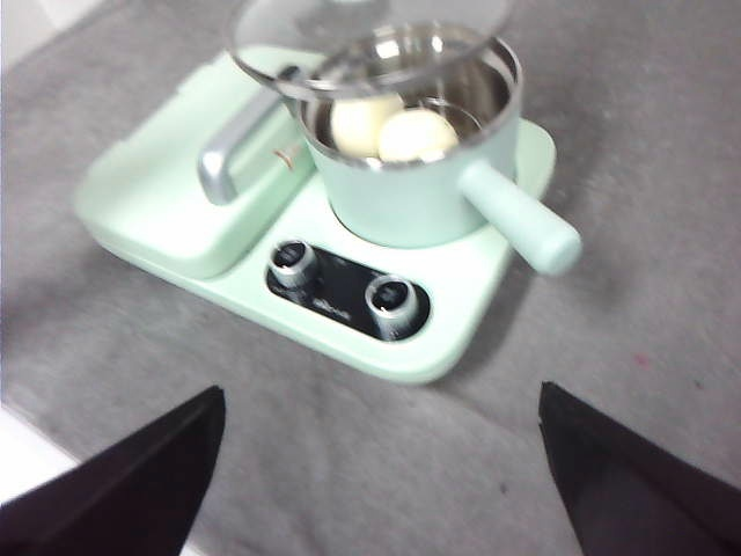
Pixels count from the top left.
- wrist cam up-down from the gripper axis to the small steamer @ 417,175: up 1.2 cm
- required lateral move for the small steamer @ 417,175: right
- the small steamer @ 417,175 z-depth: 33.1 cm
